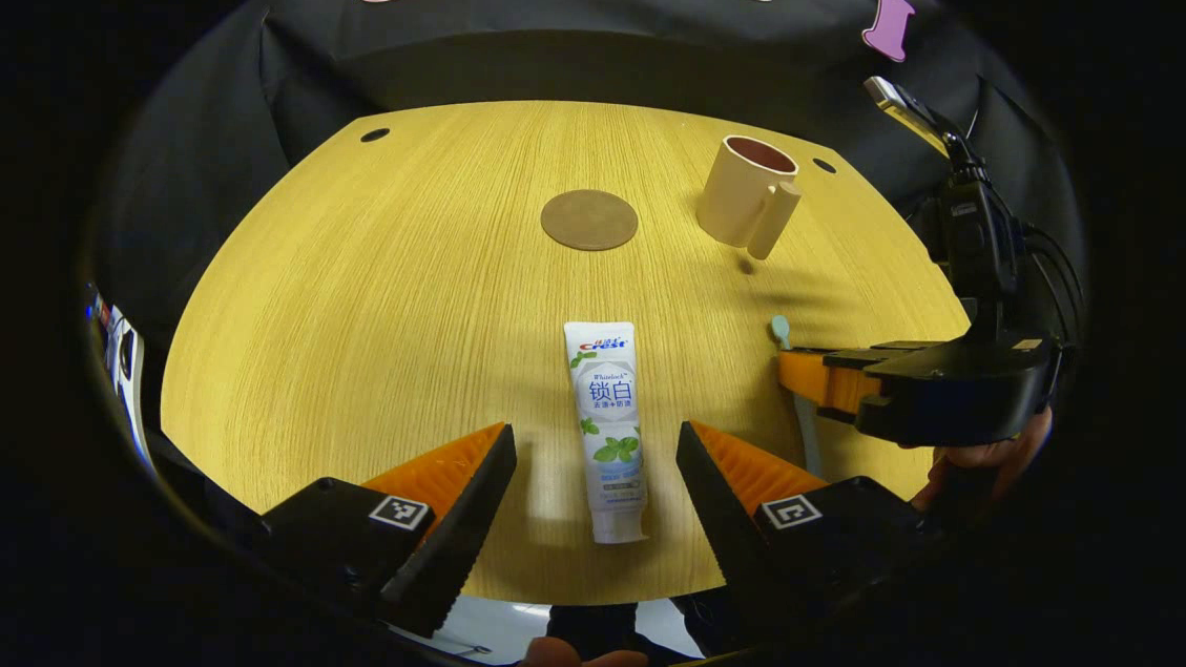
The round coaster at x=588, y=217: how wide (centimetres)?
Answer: roughly 9.1 cm
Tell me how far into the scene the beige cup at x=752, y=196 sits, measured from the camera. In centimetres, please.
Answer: 25.4 cm or so.
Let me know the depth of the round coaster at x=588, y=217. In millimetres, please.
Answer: The round coaster at x=588, y=217 sits about 305 mm away.
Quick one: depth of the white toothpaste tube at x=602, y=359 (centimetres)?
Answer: Depth: 18.9 cm.
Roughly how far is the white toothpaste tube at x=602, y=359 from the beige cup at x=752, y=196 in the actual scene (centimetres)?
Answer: About 19.9 cm apart.
